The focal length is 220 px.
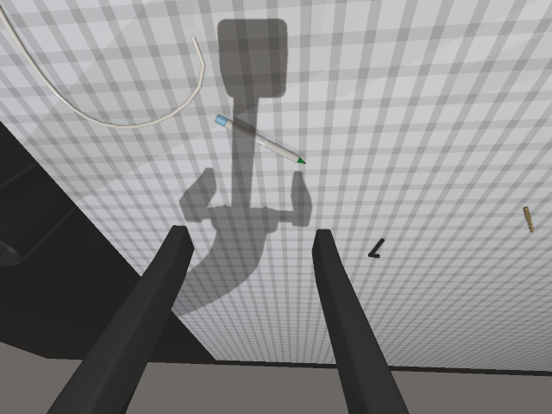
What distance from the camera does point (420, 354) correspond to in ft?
2.00

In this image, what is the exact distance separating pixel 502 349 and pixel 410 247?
0.55 meters

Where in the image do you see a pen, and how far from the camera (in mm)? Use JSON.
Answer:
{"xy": [258, 139], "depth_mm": 192}

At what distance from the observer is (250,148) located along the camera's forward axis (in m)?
0.21

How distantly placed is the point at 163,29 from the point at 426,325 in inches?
24.64

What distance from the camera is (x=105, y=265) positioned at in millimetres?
1776

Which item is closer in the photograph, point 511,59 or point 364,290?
point 511,59

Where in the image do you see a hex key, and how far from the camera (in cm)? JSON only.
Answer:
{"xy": [375, 249], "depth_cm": 29.4}

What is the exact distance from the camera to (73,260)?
68.95 inches

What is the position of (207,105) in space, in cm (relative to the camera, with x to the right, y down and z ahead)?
(-5.6, -8.2, 18.1)

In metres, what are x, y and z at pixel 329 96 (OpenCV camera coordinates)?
(0.042, -0.086, 0.172)

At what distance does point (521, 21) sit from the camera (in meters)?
0.14

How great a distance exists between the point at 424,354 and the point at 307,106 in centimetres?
74.1

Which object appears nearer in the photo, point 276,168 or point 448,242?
point 276,168

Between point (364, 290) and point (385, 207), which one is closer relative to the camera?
point (385, 207)

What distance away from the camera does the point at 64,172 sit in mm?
233

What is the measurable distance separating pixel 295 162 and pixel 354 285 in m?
0.26

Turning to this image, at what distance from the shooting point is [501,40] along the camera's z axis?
145 millimetres

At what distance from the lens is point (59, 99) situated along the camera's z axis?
183mm
